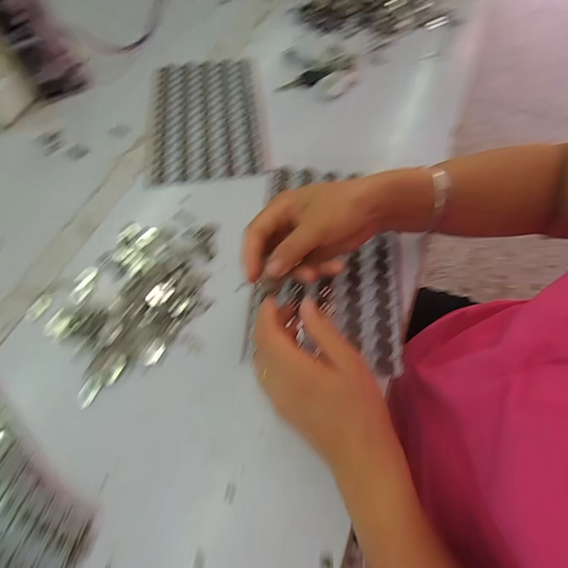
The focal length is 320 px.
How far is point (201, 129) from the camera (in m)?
0.457
